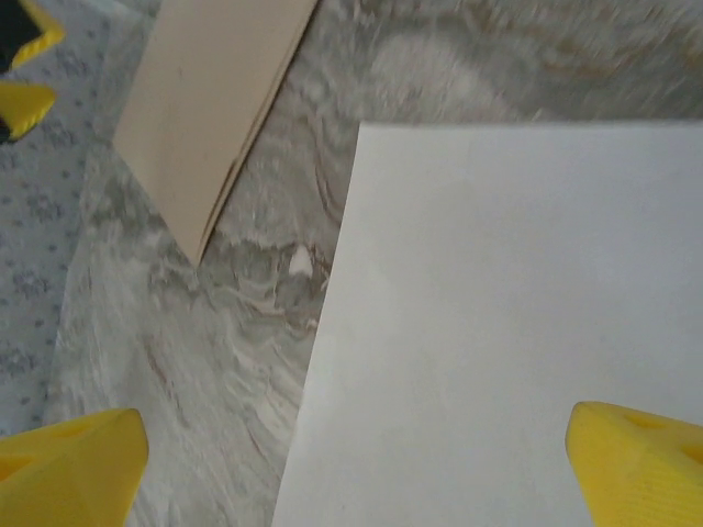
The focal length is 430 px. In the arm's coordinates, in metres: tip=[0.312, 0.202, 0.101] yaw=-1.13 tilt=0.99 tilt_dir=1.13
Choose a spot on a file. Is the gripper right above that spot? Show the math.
File: at (516, 329)
Going straight down, the gripper lands at: (522, 404)
Gap right in the picture ≈ 0.002 m
Gap up in the picture ≈ 0.027 m
Picture right, in the arm's axes = (cos(yaw), sin(yaw)) = (cos(-1.13), sin(-1.13)) = (0.427, -0.904)
Picture up, in the arm's axes = (-sin(yaw), cos(yaw)) = (0.904, 0.427)
Move = gap right × picture right + gap up × picture up = 0.002 × (0.427, -0.904) + 0.027 × (0.904, 0.427) = (0.025, 0.010) m
Goal = tip + move = (0.312, 0.202) + (0.025, 0.010) = (0.337, 0.212) m
Length of the move = √(0.025² + 0.010²) = 0.027 m
Lined up (within 0.02 m)? 0.027 ≥ 0.02, so no
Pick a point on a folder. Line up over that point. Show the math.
Folder: at (209, 99)
Going straight down, the gripper lands at: (522, 404)
Gap right in the picture ≈ -0.236 m
Gap up in the picture ≈ 0.243 m
Picture right, in the arm's axes = (cos(yaw), sin(yaw)) = (cos(-1.13), sin(-1.13)) = (0.427, -0.904)
Picture up, in the arm's axes = (-sin(yaw), cos(yaw)) = (0.904, 0.427)
Move = gap right × picture right + gap up × picture up = -0.236 × (0.427, -0.904) + 0.243 × (0.904, 0.427) = (0.119, 0.317) m
Goal = tip + move = (0.312, 0.202) + (0.119, 0.317) = (0.431, 0.519) m
Length of the move = √(0.119² + 0.317²) = 0.339 m
Lined up already (within 0.02 m)? 0.339 ≥ 0.02, so no
